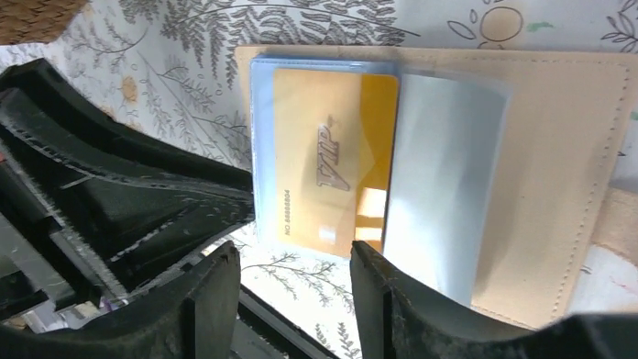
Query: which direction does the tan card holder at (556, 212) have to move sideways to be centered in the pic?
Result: Left
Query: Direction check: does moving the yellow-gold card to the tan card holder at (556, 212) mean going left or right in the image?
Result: Right
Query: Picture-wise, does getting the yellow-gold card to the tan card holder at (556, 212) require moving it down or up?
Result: Down
